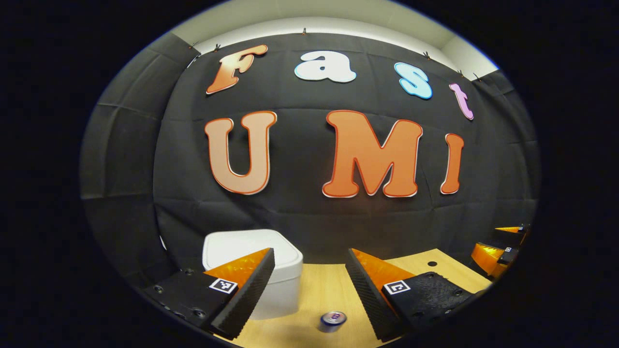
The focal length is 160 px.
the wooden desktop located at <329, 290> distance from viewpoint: 437 millimeters
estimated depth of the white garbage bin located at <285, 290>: 264 millimeters
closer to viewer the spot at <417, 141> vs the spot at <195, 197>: the spot at <417, 141>
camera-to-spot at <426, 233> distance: 542 millimeters
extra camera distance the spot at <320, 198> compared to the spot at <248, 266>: 432 millimeters
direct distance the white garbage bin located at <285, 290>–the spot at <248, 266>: 273 millimeters
